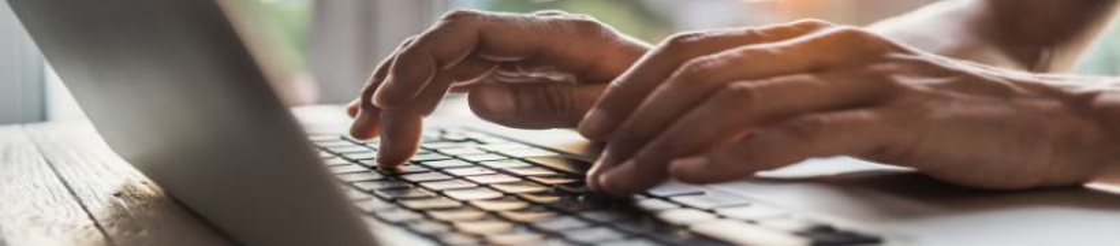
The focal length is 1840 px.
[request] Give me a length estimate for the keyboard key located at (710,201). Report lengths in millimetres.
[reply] 23
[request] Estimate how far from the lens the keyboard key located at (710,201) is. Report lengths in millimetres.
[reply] 524
